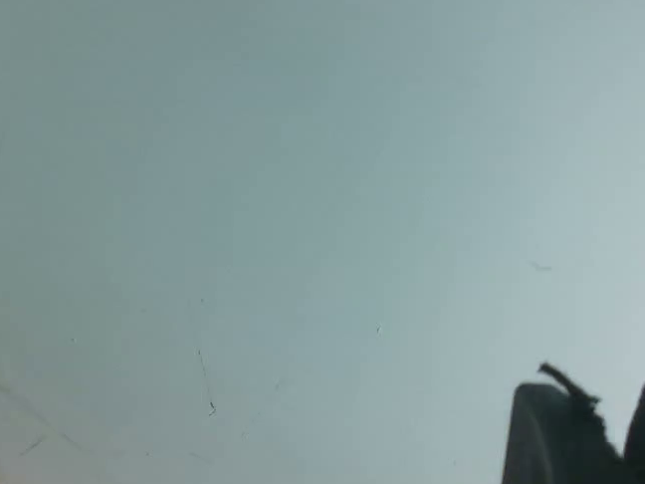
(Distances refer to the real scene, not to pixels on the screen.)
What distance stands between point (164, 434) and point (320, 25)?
0.356 metres

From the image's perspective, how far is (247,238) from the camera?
2.337 feet

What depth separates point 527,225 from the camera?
0.749m

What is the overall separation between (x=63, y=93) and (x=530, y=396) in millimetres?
608

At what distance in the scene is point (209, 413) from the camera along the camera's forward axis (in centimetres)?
74.8

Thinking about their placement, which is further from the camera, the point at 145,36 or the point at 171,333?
the point at 171,333

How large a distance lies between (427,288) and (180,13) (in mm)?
296

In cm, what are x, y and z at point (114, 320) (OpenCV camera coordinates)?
(-16.7, 6.3, 71.4)

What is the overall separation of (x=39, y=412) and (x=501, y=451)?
1.302 ft

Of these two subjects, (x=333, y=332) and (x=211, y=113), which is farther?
(x=333, y=332)

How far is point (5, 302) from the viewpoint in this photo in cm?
69.7

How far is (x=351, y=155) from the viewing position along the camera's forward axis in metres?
0.708

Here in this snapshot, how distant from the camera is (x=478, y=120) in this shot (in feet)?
2.360

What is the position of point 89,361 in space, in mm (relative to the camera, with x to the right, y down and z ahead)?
(-189, 97, 720)

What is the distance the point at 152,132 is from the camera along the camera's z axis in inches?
26.71

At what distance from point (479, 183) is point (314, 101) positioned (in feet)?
0.495

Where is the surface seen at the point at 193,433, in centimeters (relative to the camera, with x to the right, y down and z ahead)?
(-10.8, 16.0, 75.0)

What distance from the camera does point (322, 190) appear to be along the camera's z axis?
71.2 centimetres

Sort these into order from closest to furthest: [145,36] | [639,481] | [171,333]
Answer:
[639,481], [145,36], [171,333]

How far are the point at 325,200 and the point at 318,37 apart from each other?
127mm

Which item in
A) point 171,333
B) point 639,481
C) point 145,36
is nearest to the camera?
point 639,481

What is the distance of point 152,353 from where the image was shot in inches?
28.61
